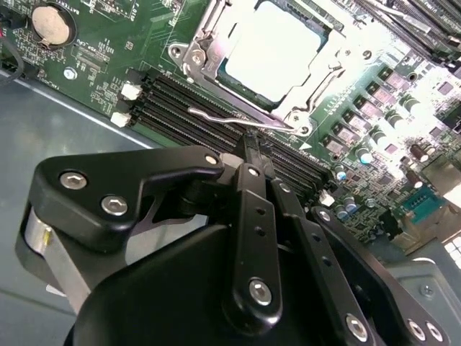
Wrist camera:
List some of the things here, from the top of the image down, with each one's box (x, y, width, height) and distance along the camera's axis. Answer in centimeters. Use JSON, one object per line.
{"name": "green computer motherboard", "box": [3, 0, 458, 241], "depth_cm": 18.4}
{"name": "cylindrical capacitor", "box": [403, 98, 32, 19], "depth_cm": 16.8}
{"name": "cylindrical capacitor", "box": [388, 114, 19, 17], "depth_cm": 17.5}
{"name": "cylindrical capacitor", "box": [372, 131, 18, 19], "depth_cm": 18.0}
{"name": "cylindrical capacitor", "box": [410, 144, 19, 19], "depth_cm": 18.7}
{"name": "cylindrical capacitor", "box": [356, 147, 17, 17], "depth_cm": 18.8}
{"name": "cylindrical capacitor", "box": [334, 165, 12, 16], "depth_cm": 19.7}
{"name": "cylindrical capacitor", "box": [406, 170, 18, 19], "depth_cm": 19.6}
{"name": "cylindrical capacitor", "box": [344, 197, 13, 16], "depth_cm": 21.2}
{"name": "cylindrical capacitor", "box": [335, 205, 14, 15], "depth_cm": 21.8}

